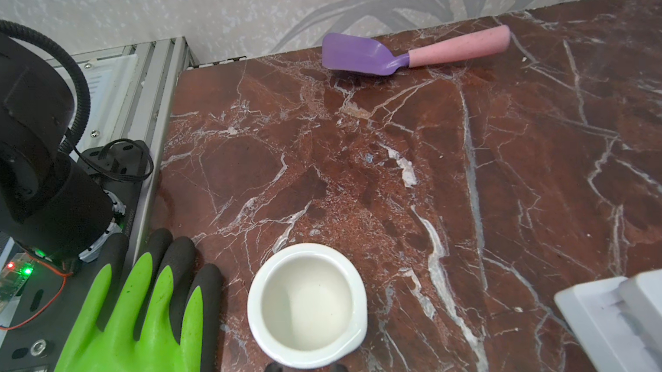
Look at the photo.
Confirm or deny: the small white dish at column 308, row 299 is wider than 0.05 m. Yes
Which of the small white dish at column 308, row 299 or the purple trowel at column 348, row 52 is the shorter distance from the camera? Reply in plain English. Comparing how far the small white dish at column 308, row 299 and the purple trowel at column 348, row 52 are from the camera, the nearer is the small white dish.
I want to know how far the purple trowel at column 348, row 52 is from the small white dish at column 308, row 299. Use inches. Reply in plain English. The small white dish at column 308, row 299 lies at a distance from the purple trowel at column 348, row 52 of about 10.6 in.
